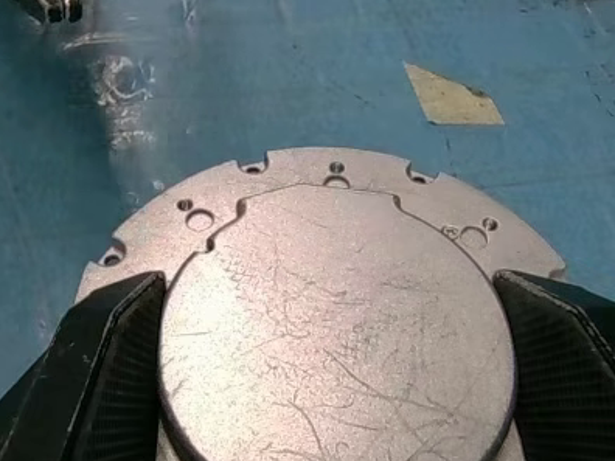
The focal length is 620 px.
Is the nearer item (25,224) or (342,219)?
(342,219)

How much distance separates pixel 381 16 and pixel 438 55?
1.01 inches

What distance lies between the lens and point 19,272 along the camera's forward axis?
0.457 ft

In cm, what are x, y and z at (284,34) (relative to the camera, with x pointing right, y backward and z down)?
(-0.8, -20.4, -6.5)

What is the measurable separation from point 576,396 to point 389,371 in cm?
2.4

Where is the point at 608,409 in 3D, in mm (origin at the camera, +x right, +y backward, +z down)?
(35, -74, 21)

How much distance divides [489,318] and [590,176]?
10.9 cm

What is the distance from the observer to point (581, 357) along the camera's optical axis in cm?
8.0

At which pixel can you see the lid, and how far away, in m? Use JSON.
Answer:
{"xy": [337, 350], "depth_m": 0.091}

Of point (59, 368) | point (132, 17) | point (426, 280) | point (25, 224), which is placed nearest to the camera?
point (59, 368)

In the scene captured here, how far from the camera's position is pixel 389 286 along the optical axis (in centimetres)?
9.8

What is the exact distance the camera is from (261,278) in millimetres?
98

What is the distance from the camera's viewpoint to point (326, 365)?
0.09 metres

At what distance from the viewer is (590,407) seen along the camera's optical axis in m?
0.08

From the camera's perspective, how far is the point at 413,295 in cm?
9.7

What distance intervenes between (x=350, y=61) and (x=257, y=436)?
0.15 metres

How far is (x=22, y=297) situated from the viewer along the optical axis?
13.6cm
